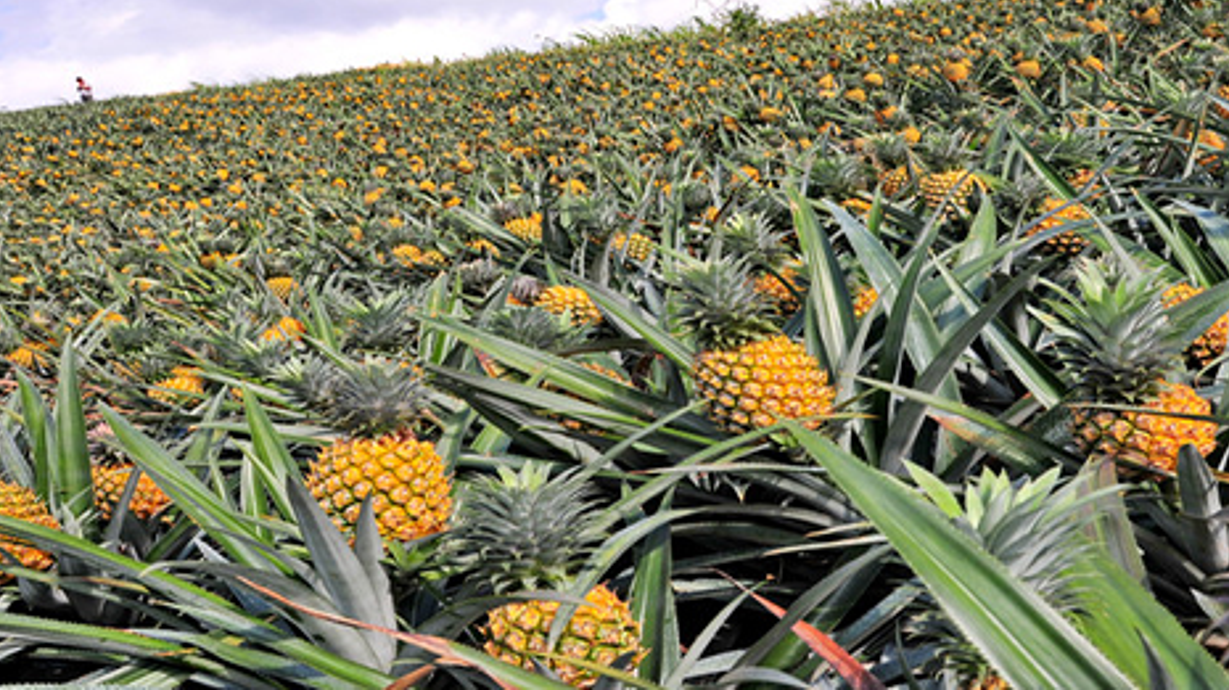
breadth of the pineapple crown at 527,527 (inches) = 5.3
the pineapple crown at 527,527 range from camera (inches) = 35.5
